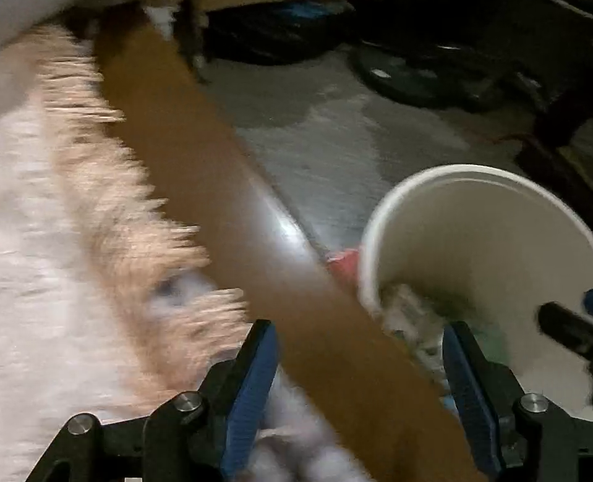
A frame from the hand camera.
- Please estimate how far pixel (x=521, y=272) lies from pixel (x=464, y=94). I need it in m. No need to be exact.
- 0.79 metres
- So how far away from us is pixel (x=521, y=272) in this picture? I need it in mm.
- 384 millimetres
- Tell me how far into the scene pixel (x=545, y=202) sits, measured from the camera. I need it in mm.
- 323 millimetres
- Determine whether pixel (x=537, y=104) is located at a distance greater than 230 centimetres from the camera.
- no
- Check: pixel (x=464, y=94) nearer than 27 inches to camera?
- no
